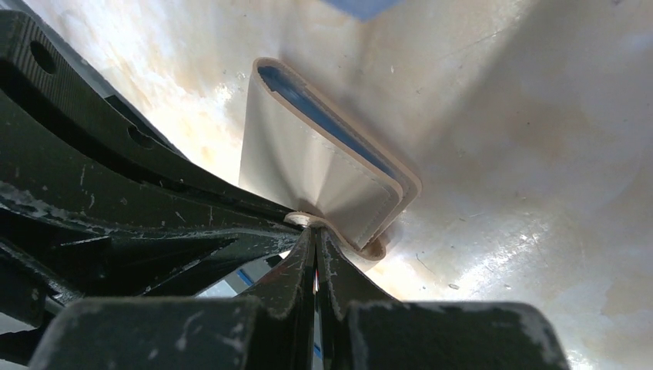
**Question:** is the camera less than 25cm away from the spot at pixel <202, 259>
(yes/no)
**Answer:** Yes.

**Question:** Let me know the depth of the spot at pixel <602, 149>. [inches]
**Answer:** Looks like 3.0in.

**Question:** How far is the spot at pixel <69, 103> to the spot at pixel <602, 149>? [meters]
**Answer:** ~0.129m

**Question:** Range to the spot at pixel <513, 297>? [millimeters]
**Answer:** I'd estimate 117mm.

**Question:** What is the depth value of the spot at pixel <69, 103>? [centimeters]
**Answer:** 8.3cm from the camera.

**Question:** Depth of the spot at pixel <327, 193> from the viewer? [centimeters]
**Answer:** The spot at pixel <327, 193> sits about 13.2cm away.

